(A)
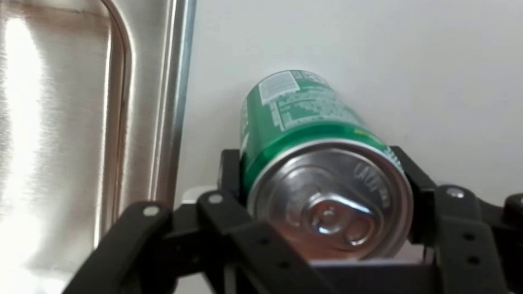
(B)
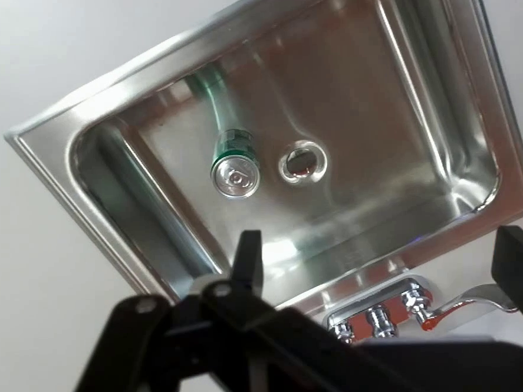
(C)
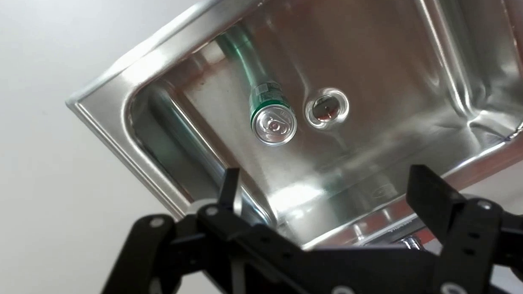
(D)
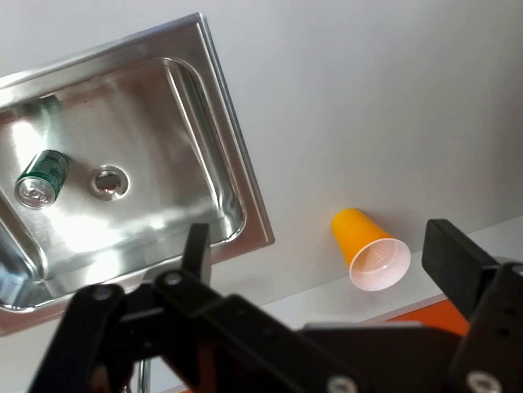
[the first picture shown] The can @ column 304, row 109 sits 15 centimeters from the camera.
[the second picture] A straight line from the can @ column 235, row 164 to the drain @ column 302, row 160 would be 13 centimeters long.
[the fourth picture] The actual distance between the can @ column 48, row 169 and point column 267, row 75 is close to 35 centimeters.
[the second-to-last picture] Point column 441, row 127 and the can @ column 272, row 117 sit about 28 centimeters from each other.
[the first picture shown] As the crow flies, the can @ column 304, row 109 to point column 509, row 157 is 17 centimeters.
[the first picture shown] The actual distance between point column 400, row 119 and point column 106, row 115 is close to 18 centimeters.
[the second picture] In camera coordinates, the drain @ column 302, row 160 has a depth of 58 centimeters.
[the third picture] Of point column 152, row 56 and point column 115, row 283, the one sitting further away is point column 152, row 56.
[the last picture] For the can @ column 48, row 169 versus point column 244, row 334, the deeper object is the can @ column 48, row 169.
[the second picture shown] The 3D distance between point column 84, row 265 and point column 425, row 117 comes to 46 centimeters.
